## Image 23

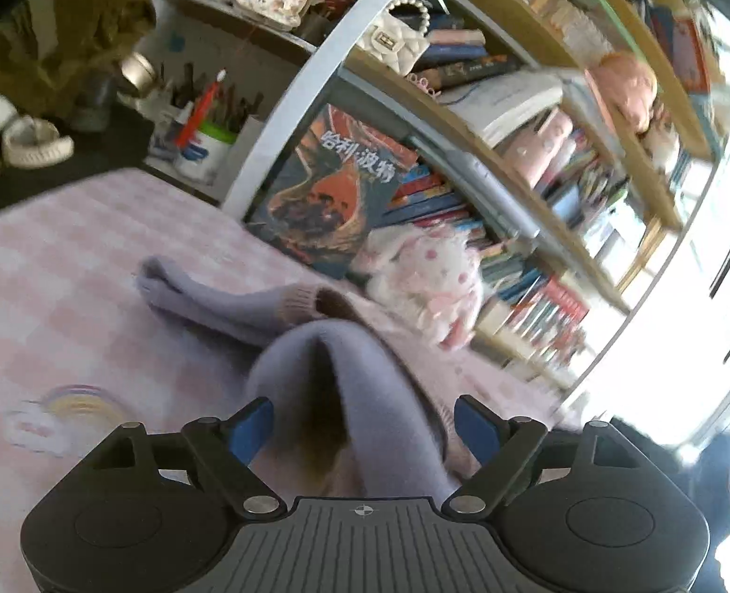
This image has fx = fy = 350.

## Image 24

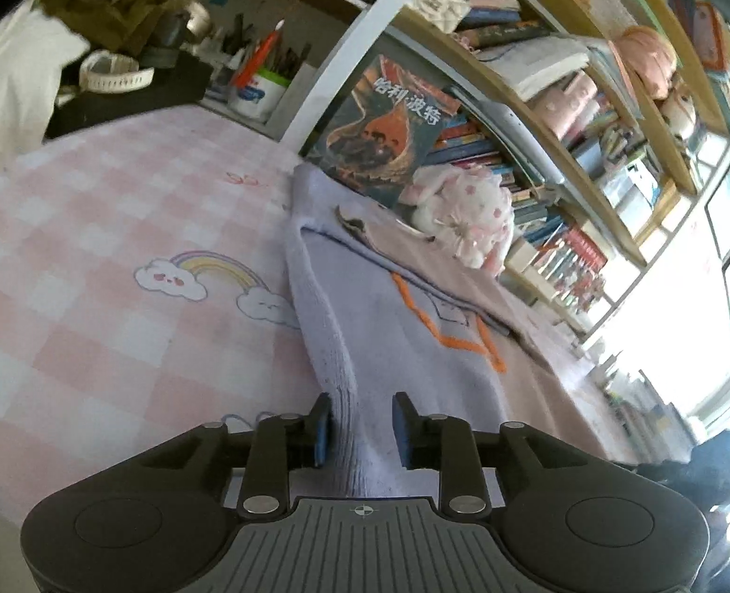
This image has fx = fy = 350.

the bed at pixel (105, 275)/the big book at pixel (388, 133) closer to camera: the bed
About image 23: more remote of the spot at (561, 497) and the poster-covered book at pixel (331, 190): the poster-covered book at pixel (331, 190)
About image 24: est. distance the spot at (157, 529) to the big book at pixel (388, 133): 58.4 cm
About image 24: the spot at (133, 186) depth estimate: 21.0 cm
